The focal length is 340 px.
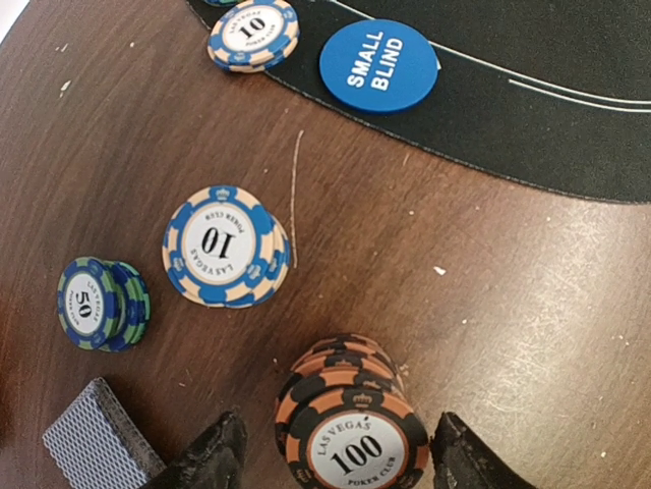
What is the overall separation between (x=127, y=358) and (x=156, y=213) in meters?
0.068

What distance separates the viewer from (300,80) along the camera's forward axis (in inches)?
5.16

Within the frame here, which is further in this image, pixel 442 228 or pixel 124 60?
pixel 124 60

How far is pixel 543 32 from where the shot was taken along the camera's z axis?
0.123m

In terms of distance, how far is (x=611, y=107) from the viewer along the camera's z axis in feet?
0.384

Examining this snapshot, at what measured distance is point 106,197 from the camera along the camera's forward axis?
0.460 feet

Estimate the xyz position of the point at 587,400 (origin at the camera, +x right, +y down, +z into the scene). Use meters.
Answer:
(0.111, 0.064, 0.113)

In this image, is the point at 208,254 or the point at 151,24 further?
the point at 151,24

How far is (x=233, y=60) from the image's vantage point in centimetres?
12.4

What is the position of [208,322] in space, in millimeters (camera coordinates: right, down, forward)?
(-51, 27, 131)

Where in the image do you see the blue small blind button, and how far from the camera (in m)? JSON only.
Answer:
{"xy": [378, 66], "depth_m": 0.124}

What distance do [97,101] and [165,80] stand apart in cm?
4.8

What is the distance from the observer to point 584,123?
11.8 centimetres

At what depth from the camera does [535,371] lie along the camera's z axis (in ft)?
0.383

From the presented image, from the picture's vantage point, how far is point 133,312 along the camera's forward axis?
12.4 cm

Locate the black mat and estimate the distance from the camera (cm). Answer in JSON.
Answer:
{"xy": [529, 102], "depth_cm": 12.1}

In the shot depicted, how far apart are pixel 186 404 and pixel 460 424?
11.1 cm

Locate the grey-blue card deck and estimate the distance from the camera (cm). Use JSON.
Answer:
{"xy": [94, 440], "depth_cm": 11.6}

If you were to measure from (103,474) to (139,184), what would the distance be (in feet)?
0.459

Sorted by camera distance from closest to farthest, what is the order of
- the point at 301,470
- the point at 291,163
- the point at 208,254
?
the point at 301,470
the point at 208,254
the point at 291,163
